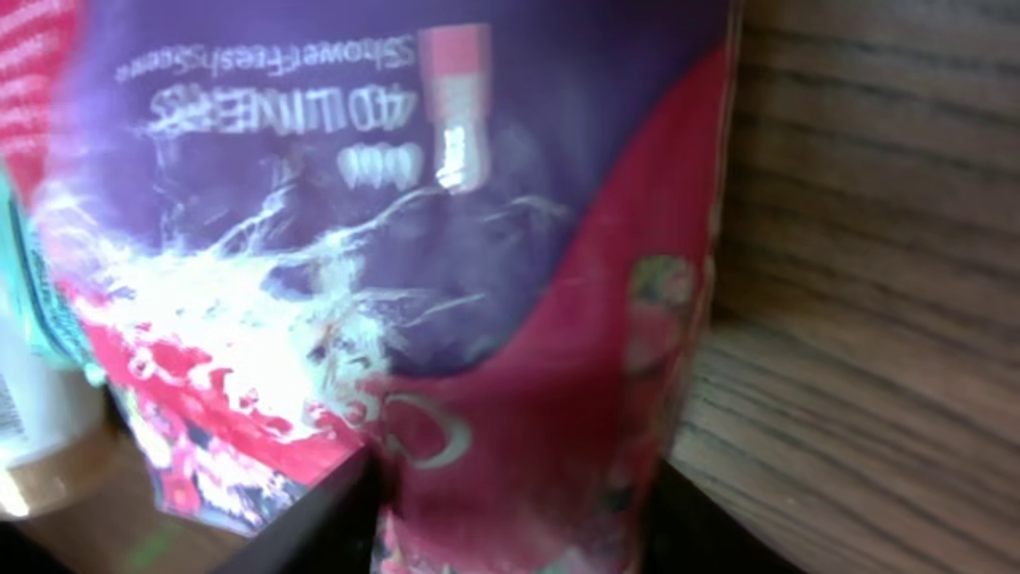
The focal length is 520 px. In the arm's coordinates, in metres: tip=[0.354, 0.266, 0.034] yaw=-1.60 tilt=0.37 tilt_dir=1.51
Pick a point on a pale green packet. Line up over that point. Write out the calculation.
Pale green packet: at (48, 324)
Going straight down, the gripper lands at: (504, 474)
Offset right in the picture ~ -0.141 m
Offset up in the picture ~ 0.002 m
Picture right, in the arm's axes = (cos(yaw), sin(yaw)) = (cos(-1.60), sin(-1.60)) = (-0.029, -1.000)
Picture up, in the arm's axes = (-sin(yaw), cos(yaw)) = (1.000, -0.029)
Move = offset right * picture right + offset up * picture up = -0.141 * (-0.029, -1.000) + 0.002 * (1.000, -0.029) = (0.006, 0.141) m
Target = tip + move = (0.354, 0.266) + (0.006, 0.141) = (0.360, 0.407) m
Length of the move = sqrt(0.006**2 + 0.141**2) = 0.141 m
Lined up to begin with (within 0.02 m)? 0.141 >= 0.02, so no
